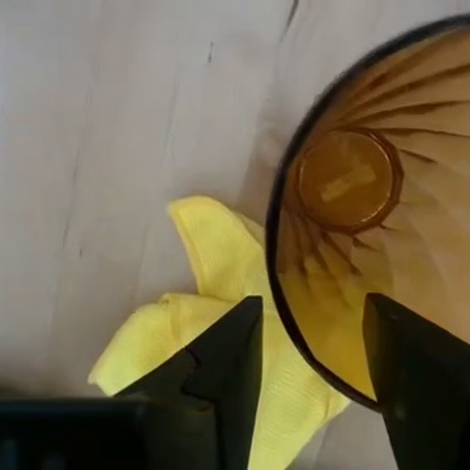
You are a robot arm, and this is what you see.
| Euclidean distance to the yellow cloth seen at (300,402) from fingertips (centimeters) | 9 |
